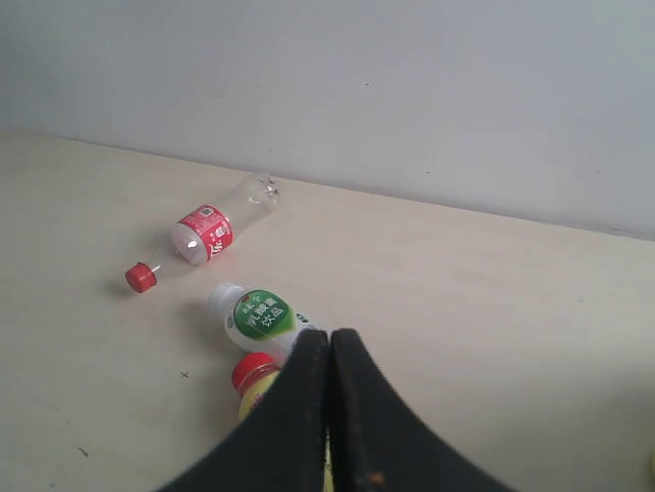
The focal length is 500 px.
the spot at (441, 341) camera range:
52.5cm
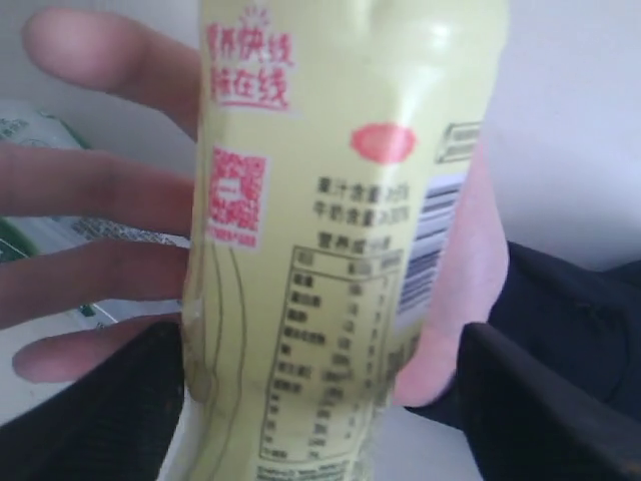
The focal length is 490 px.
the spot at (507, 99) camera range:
24.7cm
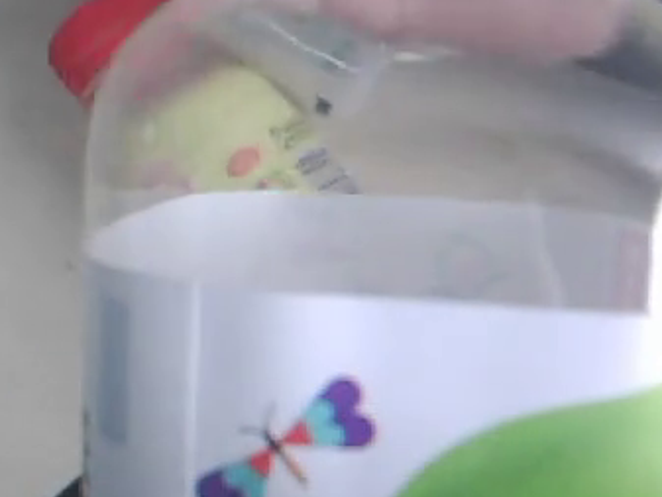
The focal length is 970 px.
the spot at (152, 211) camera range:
7.8cm
